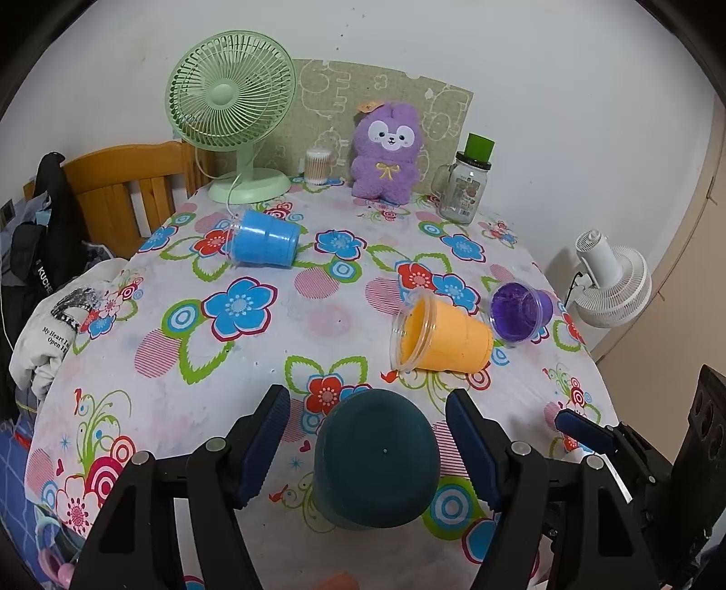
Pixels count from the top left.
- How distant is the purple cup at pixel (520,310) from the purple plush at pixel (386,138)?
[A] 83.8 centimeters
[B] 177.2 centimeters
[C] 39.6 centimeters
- C
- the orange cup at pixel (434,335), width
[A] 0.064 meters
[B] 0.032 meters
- A
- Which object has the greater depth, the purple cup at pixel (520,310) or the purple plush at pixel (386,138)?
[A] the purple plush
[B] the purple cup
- A
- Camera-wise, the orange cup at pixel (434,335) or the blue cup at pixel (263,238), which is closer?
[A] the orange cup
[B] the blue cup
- A
